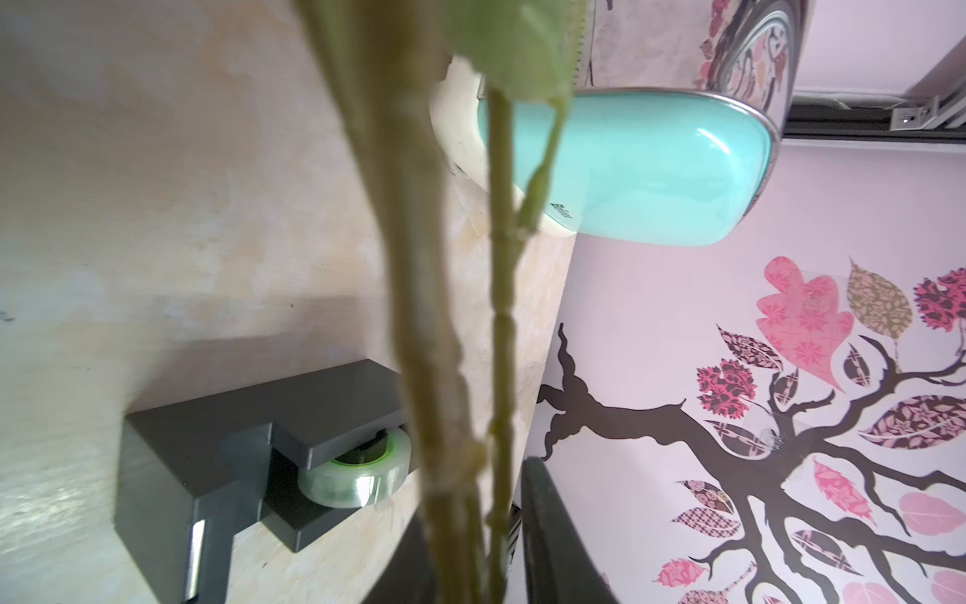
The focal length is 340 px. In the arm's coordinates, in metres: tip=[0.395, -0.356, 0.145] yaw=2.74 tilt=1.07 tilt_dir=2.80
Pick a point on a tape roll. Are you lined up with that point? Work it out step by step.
Tape roll: pixel (337, 485)
Spot straight below the gripper: (238, 353)
Error right in the picture ~ -0.004 m
Error up in the picture ~ -0.037 m
Picture right, in the arm's axes = (cos(yaw), sin(yaw)) = (cos(2.74), sin(2.74)) = (-0.920, 0.391)
Picture up, in the arm's axes = (-sin(yaw), cos(yaw)) = (-0.391, -0.920)
Move = error right * picture right + error up * picture up = -0.004 * (-0.920, 0.391) + (-0.037) * (-0.391, -0.920) = (0.018, 0.032) m
Goal = tip + move = (0.395, -0.356) + (0.018, 0.032) = (0.413, -0.324) m
Distance to move = sqrt(0.018**2 + 0.032**2) = 0.037 m
Lined up (within 0.02 m)? 0.037 >= 0.02, so no
